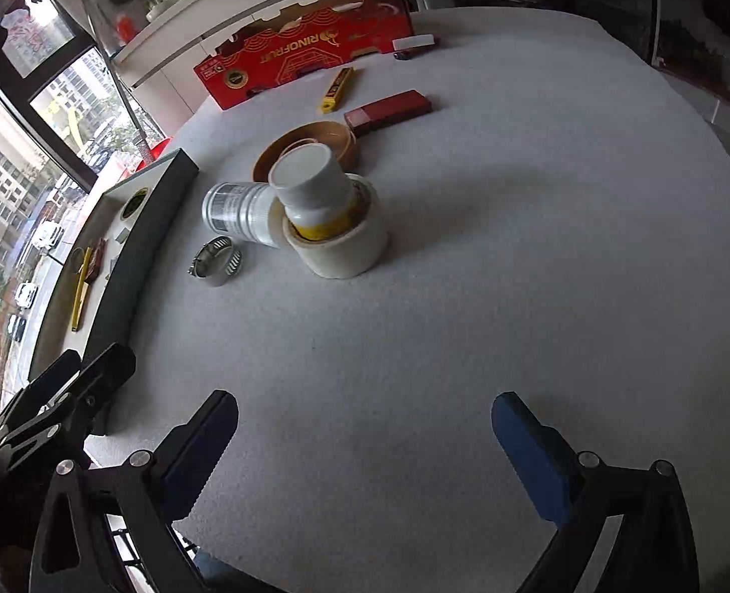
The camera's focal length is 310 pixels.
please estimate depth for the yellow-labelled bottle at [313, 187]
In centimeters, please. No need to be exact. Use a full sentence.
The yellow-labelled bottle at [313, 187] has a depth from the camera of 12 cm.

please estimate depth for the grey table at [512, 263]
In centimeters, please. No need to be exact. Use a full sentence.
The depth of the grey table at [512, 263] is 14 cm.

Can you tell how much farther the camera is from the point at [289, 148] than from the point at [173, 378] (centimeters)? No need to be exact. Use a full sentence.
From the camera, the point at [289, 148] is more distant than the point at [173, 378] by 4 cm.

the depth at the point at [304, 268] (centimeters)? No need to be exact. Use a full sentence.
The point at [304, 268] lies at roughly 18 cm from the camera.

